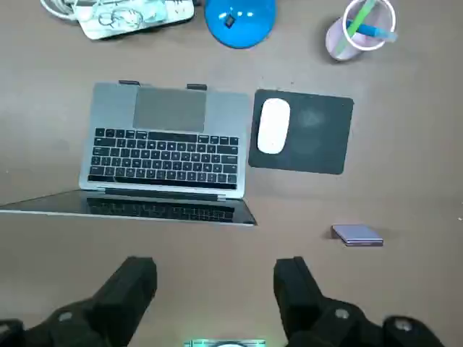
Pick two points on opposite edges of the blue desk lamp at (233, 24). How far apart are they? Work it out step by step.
True size ≈ 12.9 cm
Edge pixels: (207, 24), (273, 24)
Size in pixels = 273 − 207 = 66 px
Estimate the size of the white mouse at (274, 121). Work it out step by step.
True size ≈ 11.0 cm
Edge pixels: (269, 153), (278, 98)
Size in pixels = √((278 − 269)² + (153 − 98)²) = 56 px
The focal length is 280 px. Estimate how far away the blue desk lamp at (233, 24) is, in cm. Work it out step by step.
Depth = focal length × true size / size in pixels = 280 × 12.9 / 66 = 54.7 cm
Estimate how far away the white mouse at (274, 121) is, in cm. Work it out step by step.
Depth = focal length × true size / size in pixels = 280 × 11.0 / 56 = 55.0 cm
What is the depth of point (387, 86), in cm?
58.0
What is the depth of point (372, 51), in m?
0.57
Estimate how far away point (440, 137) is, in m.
0.60
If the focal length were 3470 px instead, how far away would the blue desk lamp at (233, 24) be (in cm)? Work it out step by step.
Depth = focal length × true size / size in pixels = 3470 × 12.9 / 66 = 678.2 cm
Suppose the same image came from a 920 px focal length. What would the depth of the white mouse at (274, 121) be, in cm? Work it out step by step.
Depth = focal length × true size / size in pixels = 920 × 11.0 / 56 = 180.7 cm
